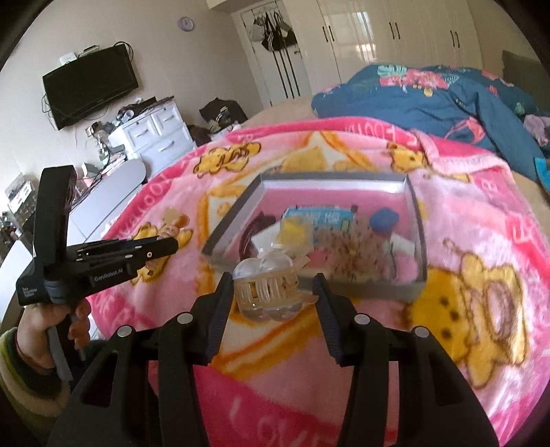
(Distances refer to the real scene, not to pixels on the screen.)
As the crow flies, the point at (430, 283) to the point at (336, 188) is 0.250 m.
As the crow flies, the point at (204, 71) to the point at (166, 179) is 2.182 m.
As the crow flies, the point at (276, 327) to the point at (157, 318) is 0.181 m.
